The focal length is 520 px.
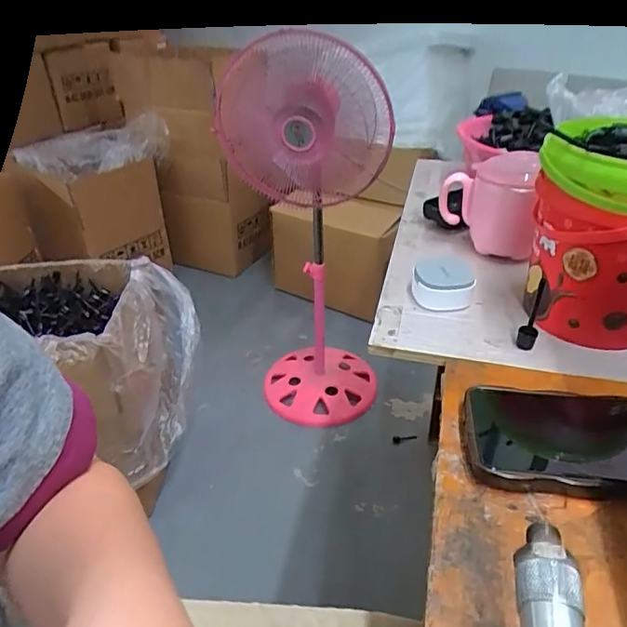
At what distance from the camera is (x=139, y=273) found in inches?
42.87

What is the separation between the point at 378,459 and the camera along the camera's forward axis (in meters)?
1.247

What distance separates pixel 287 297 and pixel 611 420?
4.560 feet

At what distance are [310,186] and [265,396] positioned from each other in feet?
2.037

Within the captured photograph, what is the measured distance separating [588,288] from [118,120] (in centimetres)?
223.4

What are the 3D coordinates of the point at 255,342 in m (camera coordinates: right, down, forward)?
(-0.194, 0.098, 1.749)

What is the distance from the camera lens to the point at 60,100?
2130 mm

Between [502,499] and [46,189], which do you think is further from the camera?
[46,189]

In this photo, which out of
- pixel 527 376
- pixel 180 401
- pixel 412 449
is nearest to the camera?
pixel 527 376

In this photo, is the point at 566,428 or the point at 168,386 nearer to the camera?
the point at 566,428

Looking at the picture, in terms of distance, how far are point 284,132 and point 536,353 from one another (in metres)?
0.740

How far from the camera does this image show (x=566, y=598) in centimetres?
19.2

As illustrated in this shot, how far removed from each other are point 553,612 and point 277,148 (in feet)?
3.252

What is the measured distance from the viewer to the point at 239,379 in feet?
5.162

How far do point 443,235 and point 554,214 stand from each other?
21.3 centimetres

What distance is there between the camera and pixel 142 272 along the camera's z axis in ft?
3.584

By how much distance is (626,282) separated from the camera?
0.389 meters

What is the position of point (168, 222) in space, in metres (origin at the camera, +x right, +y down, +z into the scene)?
(-0.526, -0.330, 1.908)

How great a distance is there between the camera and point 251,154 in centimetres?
114.4

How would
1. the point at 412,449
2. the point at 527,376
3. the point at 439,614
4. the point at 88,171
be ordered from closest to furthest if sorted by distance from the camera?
the point at 439,614 < the point at 527,376 < the point at 412,449 < the point at 88,171

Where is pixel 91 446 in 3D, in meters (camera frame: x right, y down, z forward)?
(-0.119, 0.072, 0.282)

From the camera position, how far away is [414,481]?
118.9 cm

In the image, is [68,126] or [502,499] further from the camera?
[68,126]
